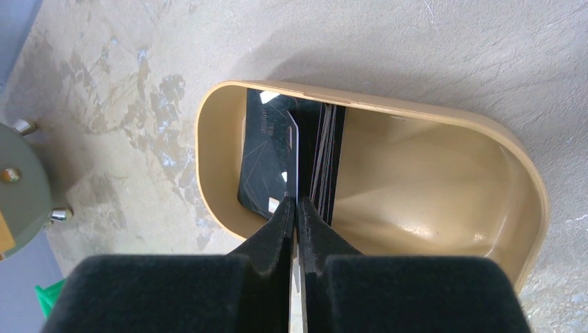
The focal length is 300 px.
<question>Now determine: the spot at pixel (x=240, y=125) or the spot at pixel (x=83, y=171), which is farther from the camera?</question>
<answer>The spot at pixel (x=83, y=171) is more distant.</answer>
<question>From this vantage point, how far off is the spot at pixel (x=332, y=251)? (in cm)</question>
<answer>Looks like 8.2 centimetres.</answer>
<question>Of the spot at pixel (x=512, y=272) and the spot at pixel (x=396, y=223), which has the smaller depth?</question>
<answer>The spot at pixel (x=512, y=272) sits closer.</answer>
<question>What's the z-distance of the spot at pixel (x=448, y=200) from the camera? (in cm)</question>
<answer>Depth: 16.1 centimetres.</answer>
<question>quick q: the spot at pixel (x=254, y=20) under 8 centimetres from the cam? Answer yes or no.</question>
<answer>No.</answer>
